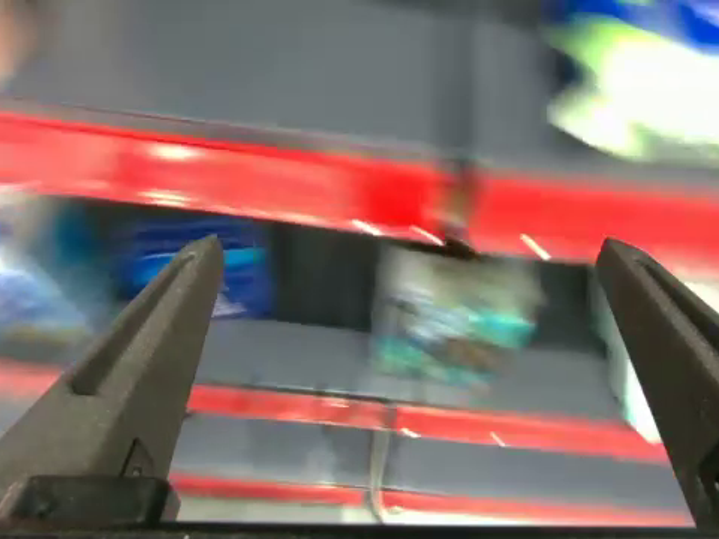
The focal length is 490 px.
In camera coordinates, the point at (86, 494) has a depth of 2.5 in.
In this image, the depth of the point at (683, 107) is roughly 9.2 in.
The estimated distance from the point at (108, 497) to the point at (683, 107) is 10.8 in.
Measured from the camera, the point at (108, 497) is 2.5 in away.
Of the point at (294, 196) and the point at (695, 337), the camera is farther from the point at (294, 196).
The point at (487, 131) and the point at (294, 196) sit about 4.3 in from each other.
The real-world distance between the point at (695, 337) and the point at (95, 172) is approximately 10.9 in.
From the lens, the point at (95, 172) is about 10.5 in away.
